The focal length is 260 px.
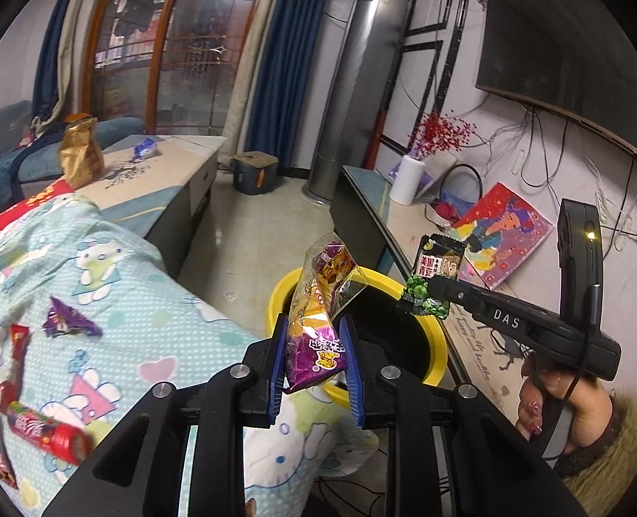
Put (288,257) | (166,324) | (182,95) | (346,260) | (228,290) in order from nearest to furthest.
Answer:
(346,260)
(166,324)
(228,290)
(288,257)
(182,95)

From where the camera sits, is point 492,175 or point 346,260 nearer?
point 346,260

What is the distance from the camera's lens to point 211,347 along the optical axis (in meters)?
0.21

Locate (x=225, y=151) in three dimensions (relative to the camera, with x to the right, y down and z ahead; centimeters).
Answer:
(-71.3, -83.1, 177.7)

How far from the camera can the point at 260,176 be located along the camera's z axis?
165.5 cm

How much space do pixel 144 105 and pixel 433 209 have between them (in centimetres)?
248.6

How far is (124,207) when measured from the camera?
0.59 metres

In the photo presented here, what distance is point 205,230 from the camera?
130.3 cm

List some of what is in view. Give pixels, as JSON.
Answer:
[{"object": "wall-mounted TV", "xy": [568, 55]}]

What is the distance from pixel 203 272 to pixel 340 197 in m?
0.74

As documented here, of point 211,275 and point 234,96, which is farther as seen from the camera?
point 234,96

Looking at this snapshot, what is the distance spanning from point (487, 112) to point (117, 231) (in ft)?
4.00

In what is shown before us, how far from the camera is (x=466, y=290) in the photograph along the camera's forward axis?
17.9 centimetres

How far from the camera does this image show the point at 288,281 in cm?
37.8

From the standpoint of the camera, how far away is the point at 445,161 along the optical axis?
1.01m

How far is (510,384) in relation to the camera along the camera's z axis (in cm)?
38.3

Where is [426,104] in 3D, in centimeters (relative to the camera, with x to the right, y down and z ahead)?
(60.9, -86.7, 117.0)

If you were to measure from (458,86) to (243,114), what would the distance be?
145.9 cm
